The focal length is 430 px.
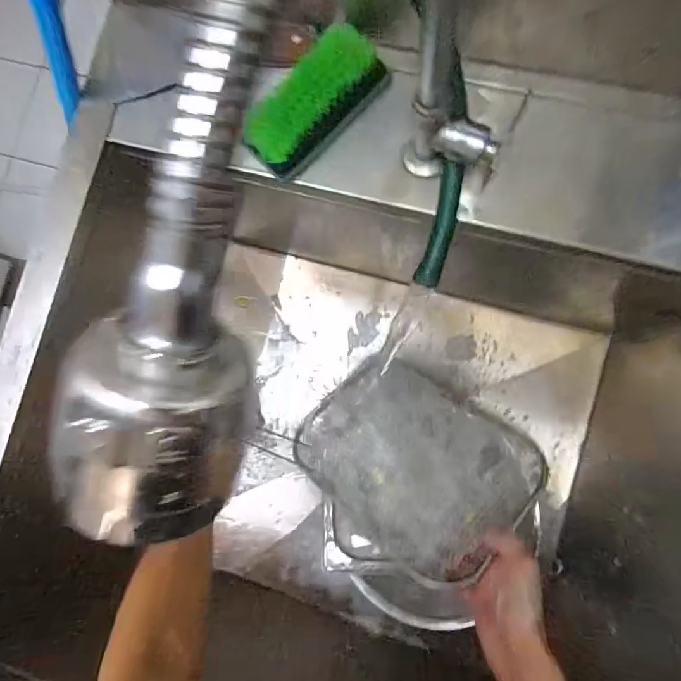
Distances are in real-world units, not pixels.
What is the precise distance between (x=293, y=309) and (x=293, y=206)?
157 mm

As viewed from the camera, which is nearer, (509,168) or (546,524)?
(509,168)

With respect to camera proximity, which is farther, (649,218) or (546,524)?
(546,524)

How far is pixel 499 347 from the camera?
645 millimetres

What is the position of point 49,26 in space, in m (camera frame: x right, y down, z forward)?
(-0.255, -0.275, 0.380)

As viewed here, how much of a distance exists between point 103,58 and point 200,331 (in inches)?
19.24

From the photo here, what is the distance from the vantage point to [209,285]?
101 mm

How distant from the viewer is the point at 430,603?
1.671 feet

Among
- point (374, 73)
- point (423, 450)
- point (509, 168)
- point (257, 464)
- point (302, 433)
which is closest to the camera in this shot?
point (374, 73)

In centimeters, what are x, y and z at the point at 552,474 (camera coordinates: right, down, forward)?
(30.1, 19.1, 61.8)

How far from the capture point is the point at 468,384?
653 mm

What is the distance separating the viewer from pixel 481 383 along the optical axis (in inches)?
25.62

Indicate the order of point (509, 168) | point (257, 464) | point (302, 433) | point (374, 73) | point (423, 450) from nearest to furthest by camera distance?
point (374, 73), point (509, 168), point (423, 450), point (302, 433), point (257, 464)

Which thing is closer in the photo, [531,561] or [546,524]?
[531,561]

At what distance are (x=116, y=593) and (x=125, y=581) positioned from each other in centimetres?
1.6

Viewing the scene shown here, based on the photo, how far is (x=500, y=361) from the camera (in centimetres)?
64.7

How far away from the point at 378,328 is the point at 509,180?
29.5cm

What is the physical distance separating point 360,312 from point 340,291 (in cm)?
4.7

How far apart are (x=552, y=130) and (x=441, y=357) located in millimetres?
340

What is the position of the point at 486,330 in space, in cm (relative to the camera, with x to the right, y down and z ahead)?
(21.8, -1.5, 64.8)

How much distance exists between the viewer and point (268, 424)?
2.264 ft

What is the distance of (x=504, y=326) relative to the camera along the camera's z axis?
2.111ft

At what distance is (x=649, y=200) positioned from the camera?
0.371 metres
